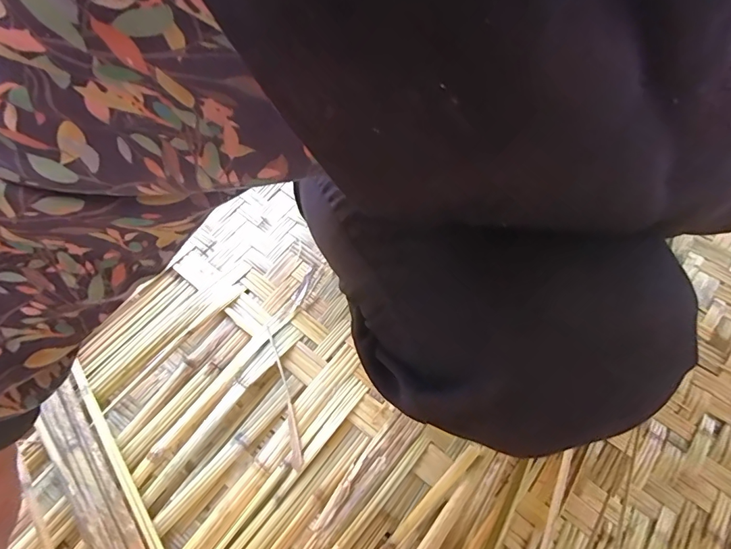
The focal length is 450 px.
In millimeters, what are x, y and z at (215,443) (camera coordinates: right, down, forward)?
(-161, 182, 482)

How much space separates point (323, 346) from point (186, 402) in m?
0.165

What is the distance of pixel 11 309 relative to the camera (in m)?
0.269

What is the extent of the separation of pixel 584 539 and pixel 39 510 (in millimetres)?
534

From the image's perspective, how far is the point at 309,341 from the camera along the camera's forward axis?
21.25 inches

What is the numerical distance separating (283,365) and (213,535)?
0.585ft

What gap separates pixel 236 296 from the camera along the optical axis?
0.555m

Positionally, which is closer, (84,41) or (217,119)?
(84,41)

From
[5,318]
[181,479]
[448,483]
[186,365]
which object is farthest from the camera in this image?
[186,365]

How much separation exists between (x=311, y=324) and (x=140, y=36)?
41.4 centimetres

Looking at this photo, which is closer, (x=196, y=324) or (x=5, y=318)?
(x=5, y=318)

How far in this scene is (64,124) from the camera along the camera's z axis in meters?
0.199

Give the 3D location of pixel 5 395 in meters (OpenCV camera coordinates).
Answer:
(-0.242, 0.081, 0.300)

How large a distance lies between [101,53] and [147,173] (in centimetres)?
5.4

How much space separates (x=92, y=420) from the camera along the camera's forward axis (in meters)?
0.476

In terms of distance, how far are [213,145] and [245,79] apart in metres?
0.037

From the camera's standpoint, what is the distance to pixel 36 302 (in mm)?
272

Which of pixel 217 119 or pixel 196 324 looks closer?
pixel 217 119

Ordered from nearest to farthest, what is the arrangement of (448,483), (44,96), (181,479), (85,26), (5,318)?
(85,26) < (44,96) < (5,318) < (448,483) < (181,479)

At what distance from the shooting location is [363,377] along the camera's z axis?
51.9 centimetres

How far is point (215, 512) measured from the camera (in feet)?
1.471

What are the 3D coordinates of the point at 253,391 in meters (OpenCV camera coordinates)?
(-0.127, 0.133, 0.508)

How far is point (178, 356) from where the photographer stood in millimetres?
527
